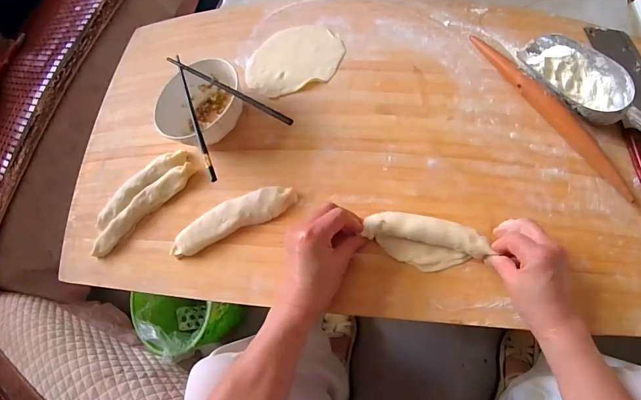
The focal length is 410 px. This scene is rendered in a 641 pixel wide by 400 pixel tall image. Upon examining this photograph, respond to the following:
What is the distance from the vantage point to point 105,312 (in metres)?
0.912

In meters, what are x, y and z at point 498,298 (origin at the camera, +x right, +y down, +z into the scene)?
(0.203, 0.110, 0.421)

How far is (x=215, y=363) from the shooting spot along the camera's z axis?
1.399ft

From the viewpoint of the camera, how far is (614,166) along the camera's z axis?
17.03 inches

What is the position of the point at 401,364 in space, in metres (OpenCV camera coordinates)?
(0.180, 0.376, 0.862)

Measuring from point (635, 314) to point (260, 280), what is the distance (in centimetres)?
47.7

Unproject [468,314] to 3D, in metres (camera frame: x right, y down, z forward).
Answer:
(0.165, 0.126, 0.417)

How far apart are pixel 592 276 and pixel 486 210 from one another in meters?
0.157

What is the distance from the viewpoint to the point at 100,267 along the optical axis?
22.14 inches

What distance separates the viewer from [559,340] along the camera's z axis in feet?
1.048

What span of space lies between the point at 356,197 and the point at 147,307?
1.840ft

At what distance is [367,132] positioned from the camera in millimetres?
521

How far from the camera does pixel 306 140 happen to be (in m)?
0.537

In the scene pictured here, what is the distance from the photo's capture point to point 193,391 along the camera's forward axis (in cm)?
40.9

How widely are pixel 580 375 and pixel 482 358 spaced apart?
545 millimetres

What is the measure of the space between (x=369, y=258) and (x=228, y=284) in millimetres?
186

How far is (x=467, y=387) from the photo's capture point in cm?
78.4
